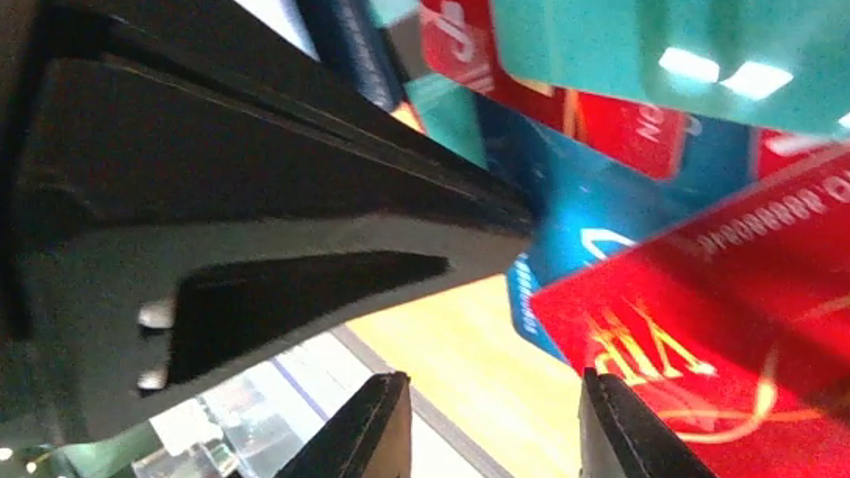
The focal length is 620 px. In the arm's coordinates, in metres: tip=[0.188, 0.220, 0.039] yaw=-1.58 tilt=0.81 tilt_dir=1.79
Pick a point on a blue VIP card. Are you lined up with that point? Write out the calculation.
Blue VIP card: pixel (594, 206)
Where the gripper would land if lowered vertically: (611, 307)
Gap right in the picture: about -0.006 m
Gap up in the picture: about 0.020 m
Picture right, in the arm's axes = (cos(yaw), sin(yaw)) = (cos(-1.58), sin(-1.58)) = (-0.009, -1.000)
Picture up, in the arm's axes = (-sin(yaw), cos(yaw)) = (1.000, -0.009)
Move = gap right * picture right + gap up * picture up = -0.006 * (-0.009, -1.000) + 0.020 * (1.000, -0.009) = (0.020, 0.006) m
Target = tip + move = (0.188, 0.220) + (0.020, 0.006) = (0.208, 0.226) m
Distance to move = sqrt(0.020^2 + 0.006^2) = 0.021 m
Lined up (within 0.02 m)? 0.021 >= 0.02, so no
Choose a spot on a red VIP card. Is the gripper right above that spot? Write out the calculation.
Red VIP card: pixel (805, 328)
Where the gripper would land if lowered vertically: (611, 307)
Gap right in the picture: about 0.030 m
Gap up in the picture: about 0.018 m (as if seen from straight overhead; perspective puts the point's pixel below the landing spot)
Picture right, in the arm's axes = (cos(yaw), sin(yaw)) = (cos(-1.58), sin(-1.58)) = (-0.009, -1.000)
Picture up, in the arm's axes = (-sin(yaw), cos(yaw)) = (1.000, -0.009)
Move = gap right * picture right + gap up * picture up = 0.030 * (-0.009, -1.000) + 0.018 * (1.000, -0.009) = (0.018, -0.030) m
Target = tip + move = (0.188, 0.220) + (0.018, -0.030) = (0.206, 0.190) m
Distance to move = sqrt(0.018^2 + (-0.030)^2) = 0.035 m
Lined up (within 0.02 m)? 0.035 >= 0.02, so no
